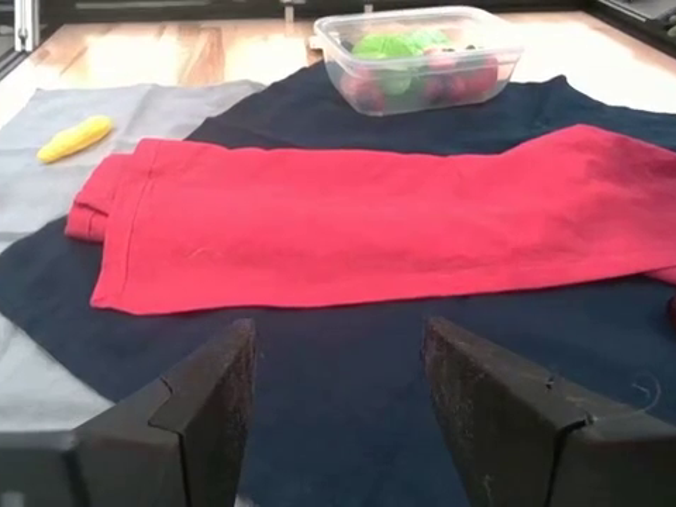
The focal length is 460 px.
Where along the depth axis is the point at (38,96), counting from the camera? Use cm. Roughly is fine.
It's roughly 41 cm from the lens.
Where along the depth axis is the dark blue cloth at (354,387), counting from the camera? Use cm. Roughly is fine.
It's roughly 19 cm from the lens.
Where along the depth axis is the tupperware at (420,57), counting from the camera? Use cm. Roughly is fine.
It's roughly 36 cm from the lens.
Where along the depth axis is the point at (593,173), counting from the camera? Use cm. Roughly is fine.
It's roughly 30 cm from the lens.
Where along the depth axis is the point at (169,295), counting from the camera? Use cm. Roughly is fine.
It's roughly 22 cm from the lens.
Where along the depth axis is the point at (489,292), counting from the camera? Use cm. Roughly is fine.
It's roughly 24 cm from the lens.
